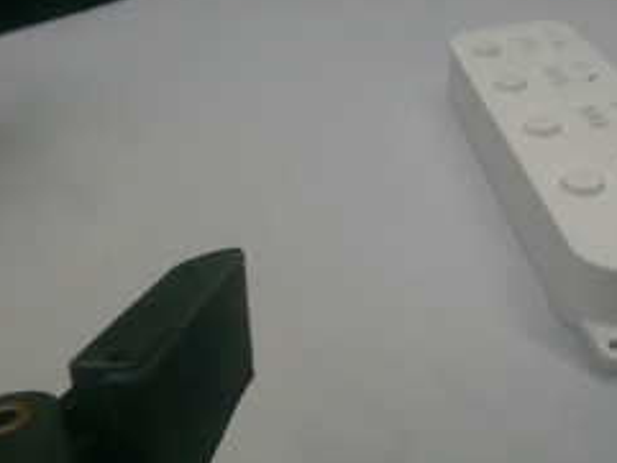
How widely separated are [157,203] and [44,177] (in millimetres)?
79

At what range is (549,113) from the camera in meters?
0.217

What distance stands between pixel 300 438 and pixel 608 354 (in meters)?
0.093

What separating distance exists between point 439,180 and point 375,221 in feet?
0.131

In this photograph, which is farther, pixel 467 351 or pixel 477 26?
pixel 477 26

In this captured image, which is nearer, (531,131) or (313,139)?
(531,131)

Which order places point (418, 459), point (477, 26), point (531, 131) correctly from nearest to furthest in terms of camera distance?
point (418, 459) < point (531, 131) < point (477, 26)

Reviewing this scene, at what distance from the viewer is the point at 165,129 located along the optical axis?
1.119ft

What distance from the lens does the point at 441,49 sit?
370 mm

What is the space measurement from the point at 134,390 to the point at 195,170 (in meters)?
0.240

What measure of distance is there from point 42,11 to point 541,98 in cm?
52.6

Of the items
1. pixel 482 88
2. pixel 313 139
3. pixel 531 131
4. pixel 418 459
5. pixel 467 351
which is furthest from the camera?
pixel 313 139

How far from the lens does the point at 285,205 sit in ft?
0.846

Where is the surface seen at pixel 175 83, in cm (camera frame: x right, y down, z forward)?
(-8.7, -10.0, 39.6)

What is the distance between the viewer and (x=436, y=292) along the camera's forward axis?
19.7 centimetres

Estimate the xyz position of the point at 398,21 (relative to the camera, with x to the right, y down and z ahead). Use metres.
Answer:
(0.070, -0.161, 0.424)

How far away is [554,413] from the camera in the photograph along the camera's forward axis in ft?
0.494

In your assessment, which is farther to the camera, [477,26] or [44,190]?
[477,26]

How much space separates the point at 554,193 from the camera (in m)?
0.178

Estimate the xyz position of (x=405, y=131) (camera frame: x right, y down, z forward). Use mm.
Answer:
(52, -53, 292)

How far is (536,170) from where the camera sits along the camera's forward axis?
190 mm

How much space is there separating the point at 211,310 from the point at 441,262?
142 millimetres

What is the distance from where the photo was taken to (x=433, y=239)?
22.0 centimetres
